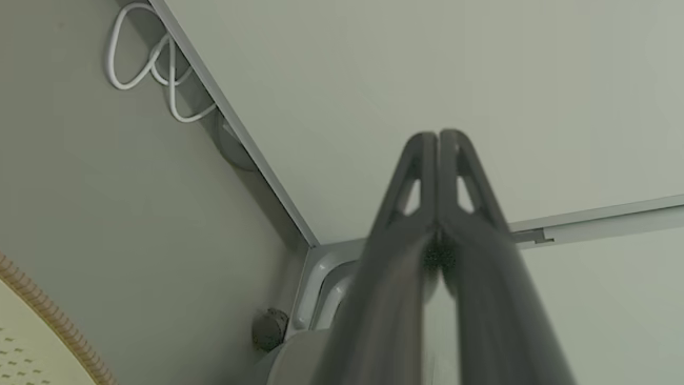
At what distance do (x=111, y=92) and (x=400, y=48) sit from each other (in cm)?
38.8

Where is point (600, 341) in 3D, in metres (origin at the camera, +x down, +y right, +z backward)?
(0.325, 0.550, -1.074)

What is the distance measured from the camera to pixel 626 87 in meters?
0.668

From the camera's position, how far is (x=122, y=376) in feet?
2.310

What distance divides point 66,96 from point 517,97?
0.582 metres

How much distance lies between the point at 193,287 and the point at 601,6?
695mm

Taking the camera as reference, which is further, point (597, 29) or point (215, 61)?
point (215, 61)

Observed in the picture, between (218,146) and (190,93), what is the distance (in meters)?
0.102

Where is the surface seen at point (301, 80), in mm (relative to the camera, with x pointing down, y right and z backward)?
(-166, -58, -777)

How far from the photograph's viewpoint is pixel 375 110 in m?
0.788

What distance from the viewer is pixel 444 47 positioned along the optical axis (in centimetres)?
68.7

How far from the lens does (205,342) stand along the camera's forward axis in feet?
2.746

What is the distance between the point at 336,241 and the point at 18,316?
60.8cm

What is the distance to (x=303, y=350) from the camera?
0.774 metres

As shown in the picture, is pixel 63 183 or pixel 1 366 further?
pixel 63 183

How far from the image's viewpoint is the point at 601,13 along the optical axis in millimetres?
602

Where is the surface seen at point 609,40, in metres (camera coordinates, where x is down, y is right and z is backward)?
(-0.202, 0.360, -0.624)

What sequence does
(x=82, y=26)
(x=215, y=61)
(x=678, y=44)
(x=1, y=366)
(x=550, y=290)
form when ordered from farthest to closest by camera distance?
1. (x=550, y=290)
2. (x=215, y=61)
3. (x=82, y=26)
4. (x=678, y=44)
5. (x=1, y=366)

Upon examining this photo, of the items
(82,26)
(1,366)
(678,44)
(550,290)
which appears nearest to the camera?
(1,366)

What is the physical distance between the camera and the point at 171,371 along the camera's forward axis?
30.42 inches

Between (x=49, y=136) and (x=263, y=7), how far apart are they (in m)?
0.291

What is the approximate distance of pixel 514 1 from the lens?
2.029ft

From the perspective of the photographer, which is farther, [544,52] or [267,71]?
[267,71]
